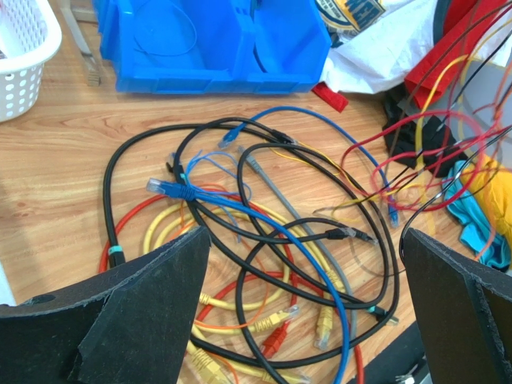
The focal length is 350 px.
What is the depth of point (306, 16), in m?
0.552
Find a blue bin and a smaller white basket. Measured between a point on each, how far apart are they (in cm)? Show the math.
Blue bin: pixel (185, 46), depth ≈ 50.7 cm
Smaller white basket: pixel (0, 81), depth ≈ 28.5 cm
Gap across the image ≈ 14.7 cm
Depth gap = 50.7 - 28.5 = 22.2 cm
Total distance = √(gap across the image² + depth gap²) = √(14.7² + 22.2²) = 26.6 cm
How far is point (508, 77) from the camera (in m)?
0.650
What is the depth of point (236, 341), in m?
0.312
